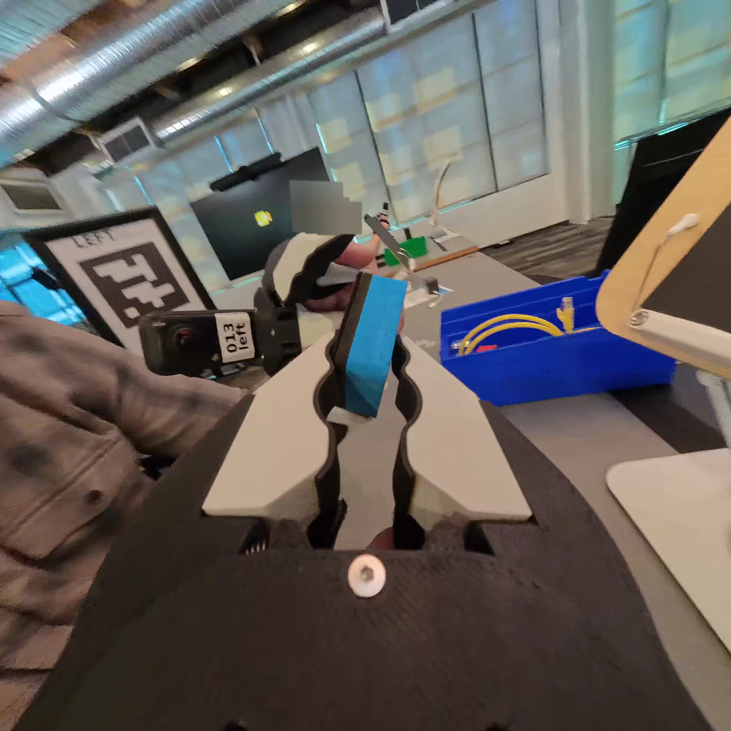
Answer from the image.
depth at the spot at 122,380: 0.354 m.
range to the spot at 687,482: 0.279 m.
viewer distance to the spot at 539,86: 3.962 m.
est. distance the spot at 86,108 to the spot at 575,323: 4.373 m.
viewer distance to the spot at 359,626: 0.044 m.
